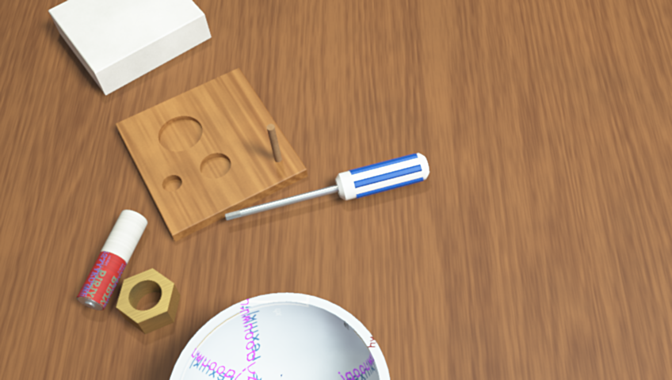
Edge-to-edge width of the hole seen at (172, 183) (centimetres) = 1.4
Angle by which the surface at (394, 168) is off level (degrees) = 6
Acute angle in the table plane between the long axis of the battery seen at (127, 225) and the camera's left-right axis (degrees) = 73
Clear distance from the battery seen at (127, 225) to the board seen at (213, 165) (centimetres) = 1.0
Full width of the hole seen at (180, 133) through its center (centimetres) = 3.2
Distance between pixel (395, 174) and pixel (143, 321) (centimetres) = 18.3
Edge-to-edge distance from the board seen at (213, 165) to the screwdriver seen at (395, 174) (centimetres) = 0.5
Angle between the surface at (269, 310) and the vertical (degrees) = 11
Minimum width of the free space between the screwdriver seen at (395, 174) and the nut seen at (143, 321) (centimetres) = 5.5
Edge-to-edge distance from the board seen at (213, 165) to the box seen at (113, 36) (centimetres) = 3.7
